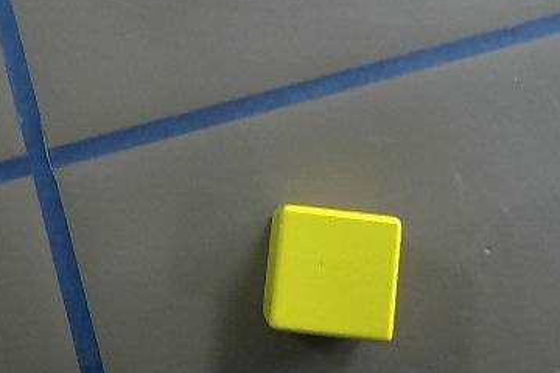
- grip width for the yellow block (meters): 0.053
- the yellow block distance to camera (meters): 0.286
